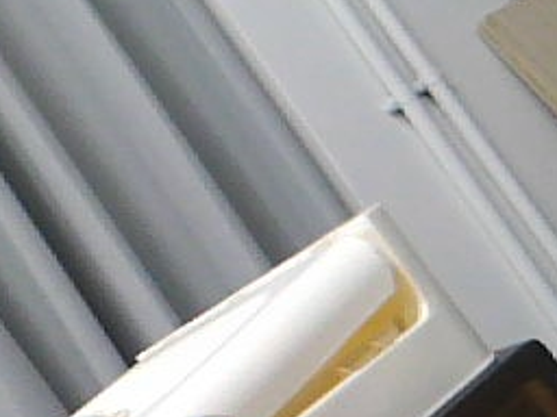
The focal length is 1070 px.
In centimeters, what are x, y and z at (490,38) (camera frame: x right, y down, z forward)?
(23.4, -19.1, 123.1)

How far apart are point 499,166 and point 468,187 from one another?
0.045 meters

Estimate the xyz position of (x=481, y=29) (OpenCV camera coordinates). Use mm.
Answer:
(225, -201, 1235)

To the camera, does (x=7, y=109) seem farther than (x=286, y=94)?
No

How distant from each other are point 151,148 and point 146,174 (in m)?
0.026

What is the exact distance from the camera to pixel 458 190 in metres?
1.169

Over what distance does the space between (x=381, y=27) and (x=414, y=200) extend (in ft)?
0.632

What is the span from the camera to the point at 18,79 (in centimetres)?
99.1

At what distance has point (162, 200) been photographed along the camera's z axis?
1021 mm

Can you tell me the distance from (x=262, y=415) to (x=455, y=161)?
2.739ft

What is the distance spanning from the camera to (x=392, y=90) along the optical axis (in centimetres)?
116.0

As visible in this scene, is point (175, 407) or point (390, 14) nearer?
point (175, 407)

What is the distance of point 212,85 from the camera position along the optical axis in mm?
1097

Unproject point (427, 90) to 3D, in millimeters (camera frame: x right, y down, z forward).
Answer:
(158, -127, 1175)

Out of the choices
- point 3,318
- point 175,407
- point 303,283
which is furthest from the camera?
point 3,318

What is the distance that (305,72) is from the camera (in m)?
1.140

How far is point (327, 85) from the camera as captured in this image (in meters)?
1.146

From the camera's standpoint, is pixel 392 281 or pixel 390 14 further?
pixel 390 14

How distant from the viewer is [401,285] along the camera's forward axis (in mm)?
410

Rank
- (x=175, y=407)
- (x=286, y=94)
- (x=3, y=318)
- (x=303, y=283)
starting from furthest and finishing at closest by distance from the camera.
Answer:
(x=286, y=94) → (x=3, y=318) → (x=303, y=283) → (x=175, y=407)

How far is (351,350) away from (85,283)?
59.4cm

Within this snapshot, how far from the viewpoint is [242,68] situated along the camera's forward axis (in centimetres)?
111.5

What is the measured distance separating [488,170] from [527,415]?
2.528 ft
